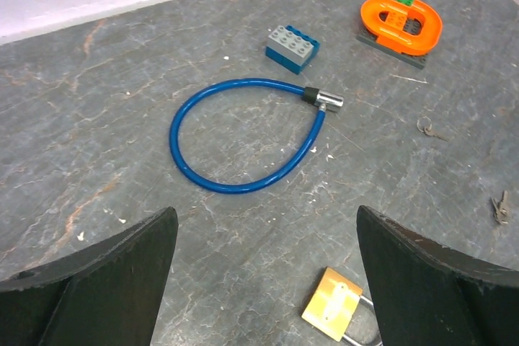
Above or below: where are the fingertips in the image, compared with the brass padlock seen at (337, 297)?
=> Above
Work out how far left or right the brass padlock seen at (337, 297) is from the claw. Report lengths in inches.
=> Right: 3.2 in
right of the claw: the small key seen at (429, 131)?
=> Yes
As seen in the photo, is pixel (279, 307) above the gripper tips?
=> No
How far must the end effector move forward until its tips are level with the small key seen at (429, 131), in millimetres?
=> Around 279 mm
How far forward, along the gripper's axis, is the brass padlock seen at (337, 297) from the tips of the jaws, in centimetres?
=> Around 3.6 cm
